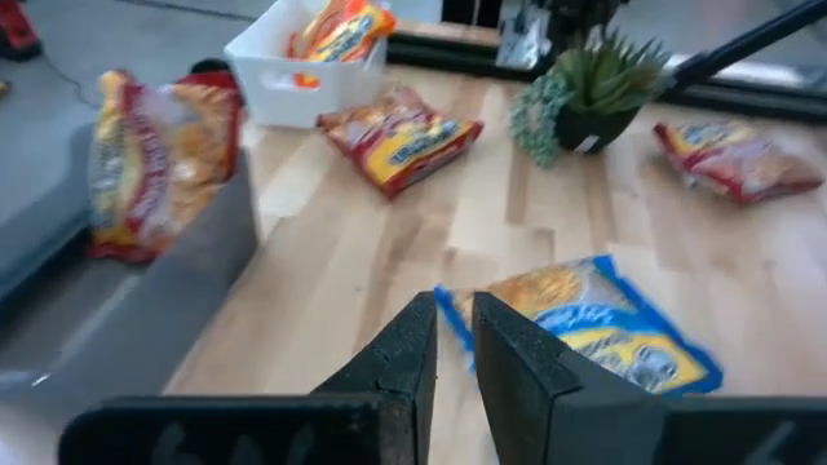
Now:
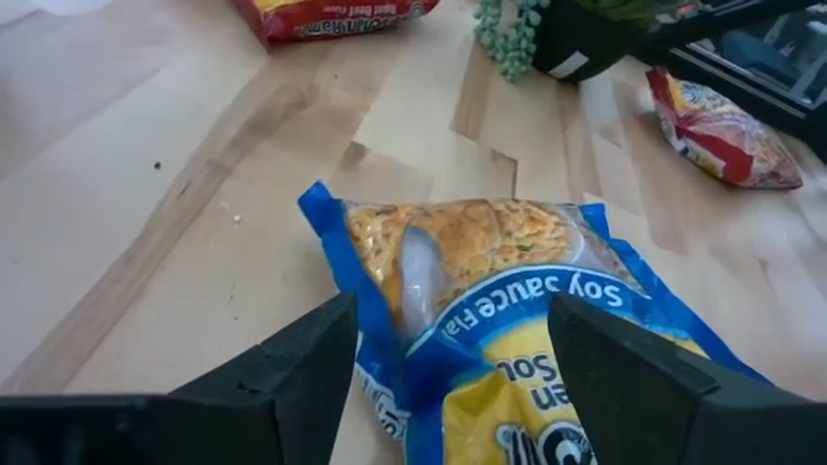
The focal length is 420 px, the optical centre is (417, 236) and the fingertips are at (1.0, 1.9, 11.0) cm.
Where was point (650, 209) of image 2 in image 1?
[660, 242]
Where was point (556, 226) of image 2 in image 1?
[572, 279]
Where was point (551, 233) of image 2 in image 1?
[568, 284]
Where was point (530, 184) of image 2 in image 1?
[564, 246]
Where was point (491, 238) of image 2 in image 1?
[531, 296]
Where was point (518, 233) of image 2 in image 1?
[547, 289]
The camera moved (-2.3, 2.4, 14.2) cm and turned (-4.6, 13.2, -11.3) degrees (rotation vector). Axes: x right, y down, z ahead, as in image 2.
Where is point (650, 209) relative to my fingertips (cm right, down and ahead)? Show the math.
Match in image 1: (660, 242)
Lens distortion: small
With the camera's turn undone = (660, 242) rotated by (4.6, -13.2, 11.3) degrees = (542, 243)
Parallax in x = 542 - 650 = -108 px
Pixels from centre = 542 - 417 = 125 px
Depth = (focal length · move right - pixels from centre · move ahead) / parallax = (420 · (-2.3) - 125 · 14.2) / (-108) = (-966 - 1775) / (-108) = -2741 / (-108) = 25.4 cm
Right of the camera ≈ 14.2 cm
Down from the camera ≈ -1.6 cm
From the fingertips = (right, down, depth) - fingertips = (14.2, -1.6, 25.4) - (1.0, 1.9, 11.0) = (13.2, -3.5, 14.4) cm
Between the fingers? no
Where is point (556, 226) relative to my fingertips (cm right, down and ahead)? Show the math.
Match in image 1: (572, 279)
Lens distortion: small
With the camera's turn undone = (572, 279) rotated by (4.6, -13.2, 11.3) degrees = (462, 262)
Parallax in x = 462 - 556 = -94 px
Pixels from centre = 462 - 417 = 45 px
Depth = (focal length · move right - pixels from centre · move ahead) / parallax = (420 · (-2.3) - 45 · 14.2) / (-94) = (-966 - 639) / (-94) = -1605 / (-94) = 17.1 cm
Right of the camera = (x - centre x) · depth / focal length = (556 - 417) · 17.1 / 420 = 5.7 cm
Down from the camera = (y - centre y) · depth / focal length = (226 - 236) · 17.1 / 420 = -0.4 cm
From the fingertips = (right, down, depth) - fingertips = (5.7, -0.4, 17.1) - (1.0, 1.9, 11.0) = (4.7, -2.3, 6.1) cm
Between the fingers? no
